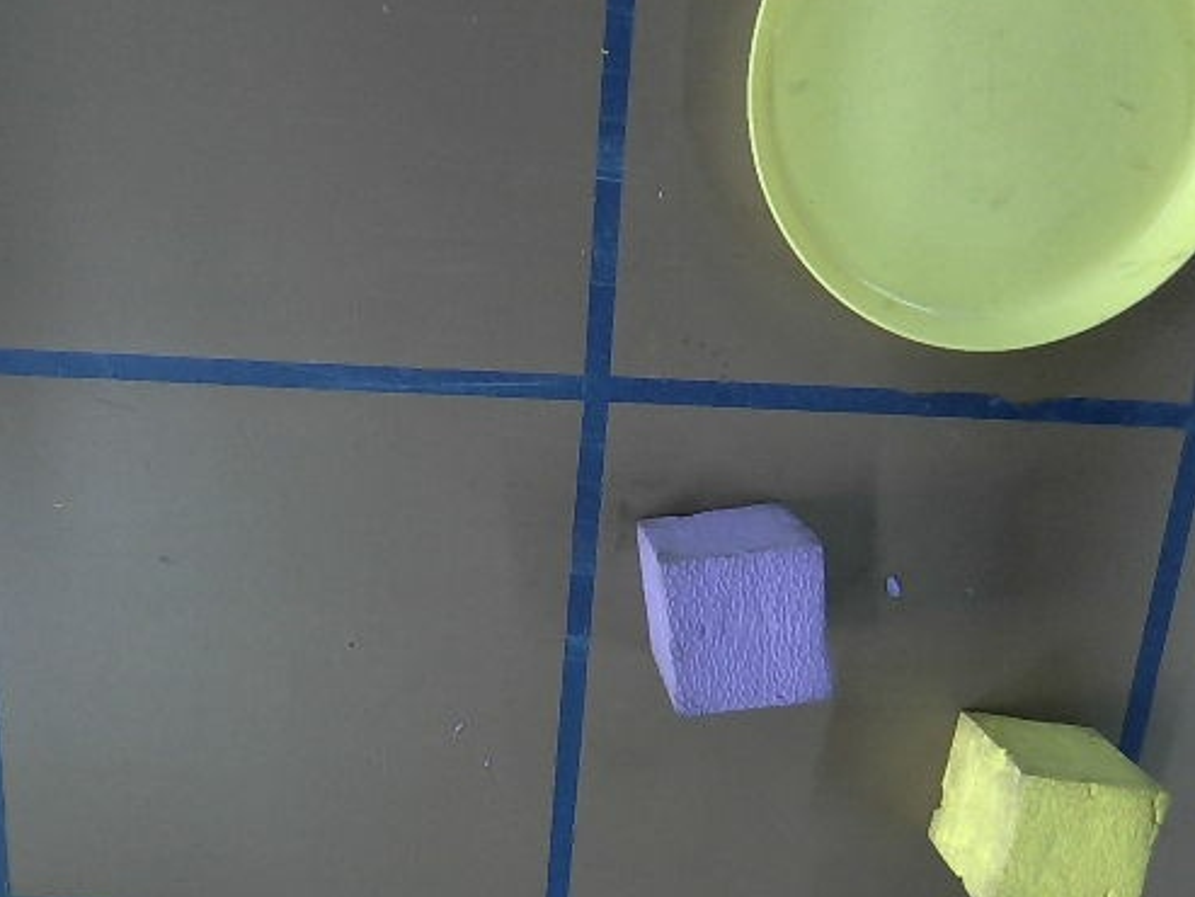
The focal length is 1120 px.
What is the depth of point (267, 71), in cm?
40.5
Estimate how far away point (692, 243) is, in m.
0.423
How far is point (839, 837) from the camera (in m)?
0.492
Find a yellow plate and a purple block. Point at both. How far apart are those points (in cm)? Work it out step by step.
Yellow plate: at (997, 153), depth: about 41.2 cm
Purple block: at (733, 575), depth: about 39.3 cm
Difference across the image: about 18.5 cm
Depth difference = 41.2 - 39.3 = 1.9 cm
Straight-line distance = sqrt(difference across the image^2 + depth difference^2) = sqrt(18.5^2 + 1.9^2) = 18.6 cm
